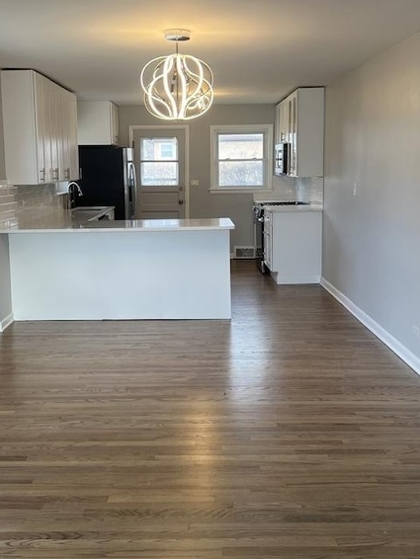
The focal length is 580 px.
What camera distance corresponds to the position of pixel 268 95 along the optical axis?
740 centimetres

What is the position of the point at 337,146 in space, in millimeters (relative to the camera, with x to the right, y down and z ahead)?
(1340, -1404, 6091)

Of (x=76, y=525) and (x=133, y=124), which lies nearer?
(x=76, y=525)

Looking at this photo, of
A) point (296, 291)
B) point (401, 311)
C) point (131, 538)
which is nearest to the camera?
point (131, 538)

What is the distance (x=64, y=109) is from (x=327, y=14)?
11.7ft

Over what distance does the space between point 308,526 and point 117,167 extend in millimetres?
5747

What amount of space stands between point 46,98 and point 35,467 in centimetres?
380

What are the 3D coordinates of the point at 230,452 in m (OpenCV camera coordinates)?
(0.10, 0.86, 2.96)

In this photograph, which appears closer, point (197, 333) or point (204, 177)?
point (197, 333)

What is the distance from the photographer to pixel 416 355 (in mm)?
4103

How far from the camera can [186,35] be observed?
3.79m

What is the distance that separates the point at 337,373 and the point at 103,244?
2.44 m

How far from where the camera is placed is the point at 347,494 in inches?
103

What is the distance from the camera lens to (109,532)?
7.63 feet

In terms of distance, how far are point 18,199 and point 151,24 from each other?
2.67 meters

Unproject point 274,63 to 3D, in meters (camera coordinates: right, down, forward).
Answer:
(0.57, -1.91, 5.06)

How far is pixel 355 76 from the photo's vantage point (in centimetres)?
536

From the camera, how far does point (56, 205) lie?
681cm

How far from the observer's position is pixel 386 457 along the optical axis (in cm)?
292

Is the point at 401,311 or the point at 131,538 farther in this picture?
the point at 401,311

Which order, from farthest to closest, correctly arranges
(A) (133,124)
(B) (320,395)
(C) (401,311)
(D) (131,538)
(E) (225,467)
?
(A) (133,124)
(C) (401,311)
(B) (320,395)
(E) (225,467)
(D) (131,538)

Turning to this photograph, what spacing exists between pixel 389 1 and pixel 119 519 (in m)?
2.93

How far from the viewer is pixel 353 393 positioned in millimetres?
3717
